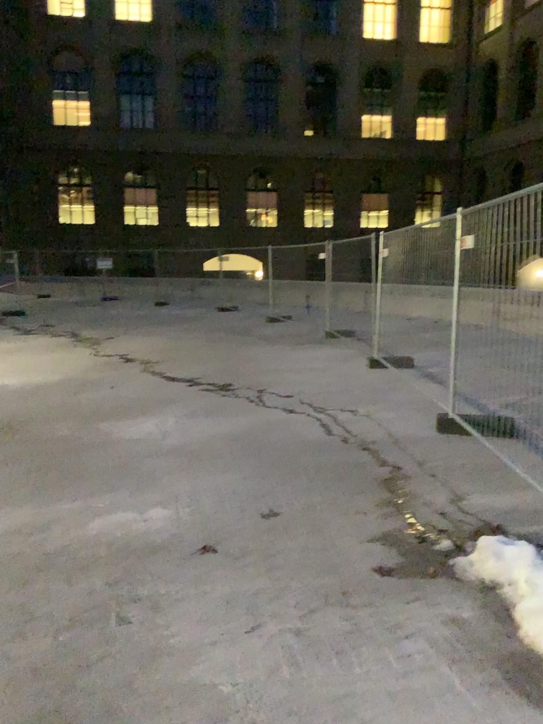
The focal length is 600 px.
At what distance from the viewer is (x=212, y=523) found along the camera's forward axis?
3482 millimetres

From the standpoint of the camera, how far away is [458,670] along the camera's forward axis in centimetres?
218

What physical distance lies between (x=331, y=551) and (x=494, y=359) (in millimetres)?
2005

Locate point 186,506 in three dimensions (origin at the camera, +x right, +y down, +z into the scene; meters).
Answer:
(-0.52, 0.95, 3.73)

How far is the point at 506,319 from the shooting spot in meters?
4.22

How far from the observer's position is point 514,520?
345 centimetres

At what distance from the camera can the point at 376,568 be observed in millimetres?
2941

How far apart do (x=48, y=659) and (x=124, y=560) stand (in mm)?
788

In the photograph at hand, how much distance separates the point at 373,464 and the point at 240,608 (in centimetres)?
215

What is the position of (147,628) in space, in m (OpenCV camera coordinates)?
(-0.50, 1.12, 2.45)

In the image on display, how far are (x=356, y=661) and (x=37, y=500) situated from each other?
2.42 meters

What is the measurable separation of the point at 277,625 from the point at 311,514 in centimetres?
117

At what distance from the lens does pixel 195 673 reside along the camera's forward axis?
85.8 inches

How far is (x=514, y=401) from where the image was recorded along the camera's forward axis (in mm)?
4117

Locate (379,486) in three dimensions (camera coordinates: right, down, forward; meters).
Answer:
(0.74, 0.90, 4.07)

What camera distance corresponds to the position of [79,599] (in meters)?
2.65

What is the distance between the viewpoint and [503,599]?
2611 mm
